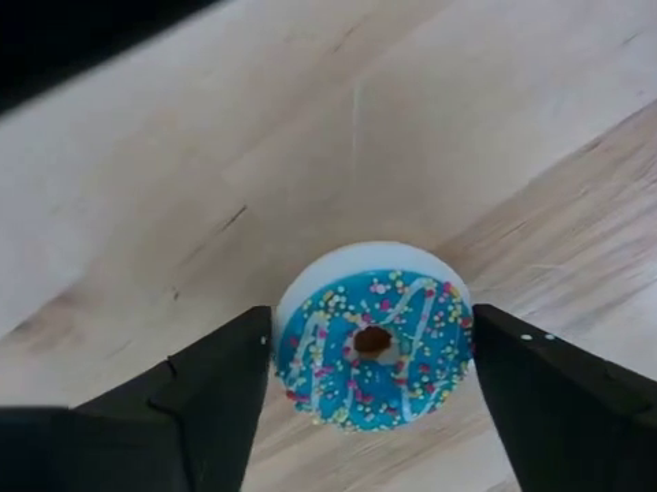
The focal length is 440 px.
What depth would a depth sensor at the camera report for the blue-frosted sprinkled donut near (371,351)? Report lengths in millimeters. roughly 101 mm
Tell me the distance between the camera and the point at (429,84). Report lengths in millimeters. roughly 94 mm
What is the depth value of the point at (366,339)? Report lengths in millimeters. roughly 101 mm
Could you estimate how far the point at (138,335) is from the camera? Report lengths in millimeters. roughly 117 mm
